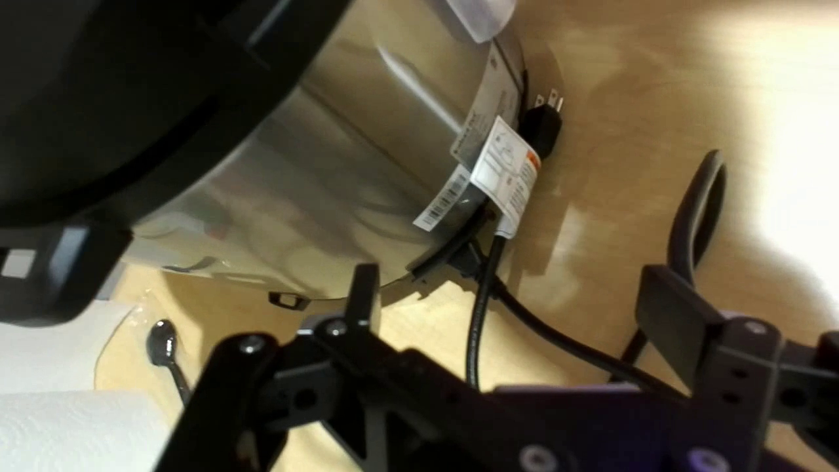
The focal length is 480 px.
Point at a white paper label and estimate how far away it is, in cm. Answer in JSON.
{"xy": [496, 97], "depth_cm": 25.8}
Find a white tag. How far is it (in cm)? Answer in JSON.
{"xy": [505, 172], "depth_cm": 26.5}
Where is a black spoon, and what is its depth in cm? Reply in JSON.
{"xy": [161, 341], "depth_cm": 43.3}
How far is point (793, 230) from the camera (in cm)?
26.2
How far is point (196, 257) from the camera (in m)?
0.21
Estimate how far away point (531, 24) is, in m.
0.36
